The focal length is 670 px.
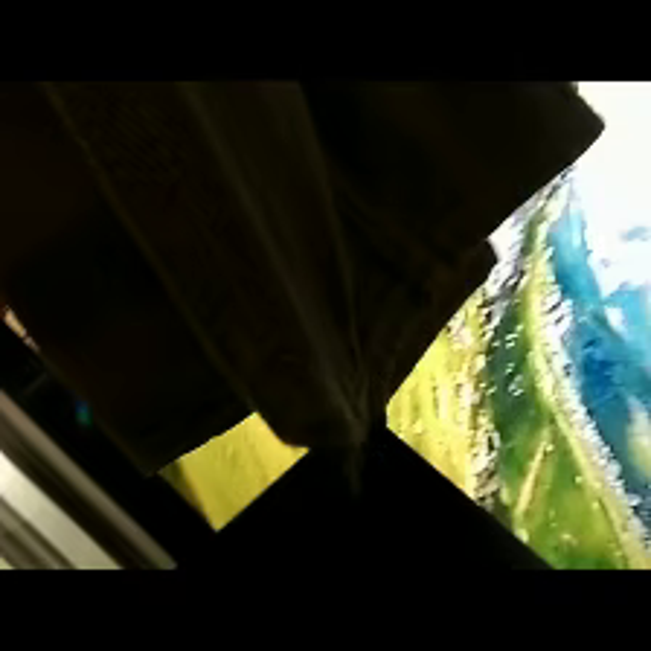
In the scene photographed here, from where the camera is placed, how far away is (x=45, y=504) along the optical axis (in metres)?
0.42

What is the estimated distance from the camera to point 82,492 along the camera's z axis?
1.359ft

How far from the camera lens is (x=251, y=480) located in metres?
0.41

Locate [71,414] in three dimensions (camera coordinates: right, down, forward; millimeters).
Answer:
(-128, 32, 402)

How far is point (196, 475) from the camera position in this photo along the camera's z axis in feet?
1.35

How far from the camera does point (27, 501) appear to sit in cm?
42.1

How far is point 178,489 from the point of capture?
417 millimetres

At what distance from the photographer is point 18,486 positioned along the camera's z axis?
0.42 meters

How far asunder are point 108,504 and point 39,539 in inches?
2.20

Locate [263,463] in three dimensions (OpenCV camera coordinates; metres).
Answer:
(-0.012, 0.062, 0.402)

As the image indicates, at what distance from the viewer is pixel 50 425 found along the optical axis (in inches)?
15.90

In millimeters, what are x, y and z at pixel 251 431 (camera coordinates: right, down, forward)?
(-19, 42, 396)

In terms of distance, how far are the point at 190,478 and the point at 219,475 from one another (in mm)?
19

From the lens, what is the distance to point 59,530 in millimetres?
425
